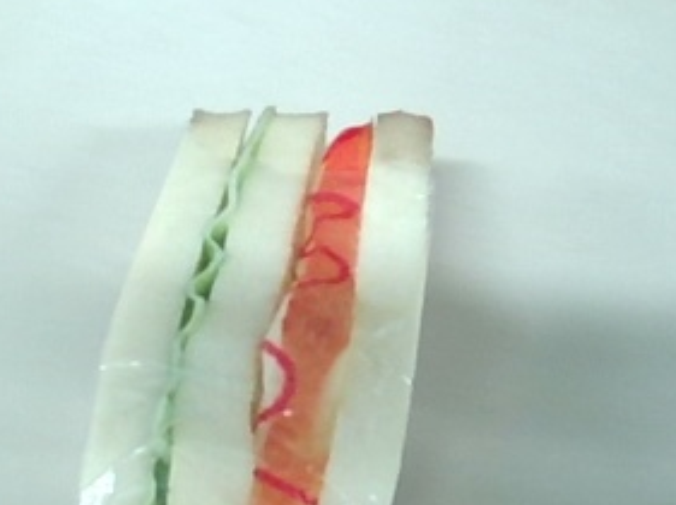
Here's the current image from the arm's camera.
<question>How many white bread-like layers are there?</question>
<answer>There are three white bread-like layers.</answer>
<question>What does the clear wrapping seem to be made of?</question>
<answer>It seems to be made of thin, clear plastic.</answer>
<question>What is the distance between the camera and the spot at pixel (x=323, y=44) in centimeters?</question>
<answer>It's about 21.6 cm away.</answer>
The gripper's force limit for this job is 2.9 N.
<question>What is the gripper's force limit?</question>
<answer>2.9 N</answer>
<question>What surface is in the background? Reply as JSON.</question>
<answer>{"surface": "plain, pale, whitish surface"}</answer>
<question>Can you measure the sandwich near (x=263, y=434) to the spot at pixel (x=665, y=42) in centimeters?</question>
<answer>Around 13.7 cm, point to point.</answer>
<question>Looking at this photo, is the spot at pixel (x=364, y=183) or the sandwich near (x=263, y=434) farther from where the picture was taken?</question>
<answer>I think the spot at pixel (x=364, y=183).</answer>
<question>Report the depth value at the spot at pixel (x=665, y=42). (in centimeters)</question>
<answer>It's roughly 21.6 cm from the lens.</answer>
